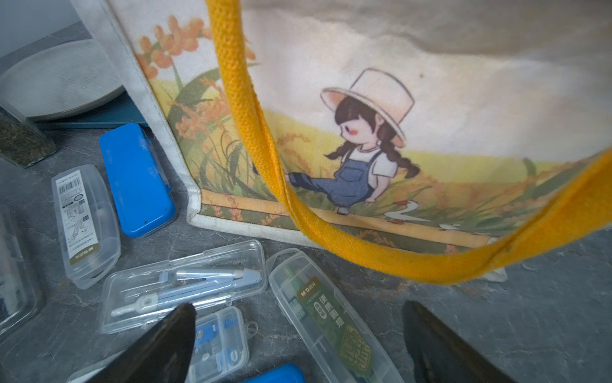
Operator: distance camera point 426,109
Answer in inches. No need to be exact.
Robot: I'd estimate 4 in.
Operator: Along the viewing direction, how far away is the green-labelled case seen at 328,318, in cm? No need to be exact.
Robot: Looks like 17 cm.
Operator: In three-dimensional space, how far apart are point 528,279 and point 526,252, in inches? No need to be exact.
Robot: About 7 in, straight-line.
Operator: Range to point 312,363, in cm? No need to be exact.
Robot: Around 17 cm.
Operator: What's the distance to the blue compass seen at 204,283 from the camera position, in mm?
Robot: Somewhere near 192 mm.
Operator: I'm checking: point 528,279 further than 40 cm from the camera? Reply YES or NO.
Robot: NO
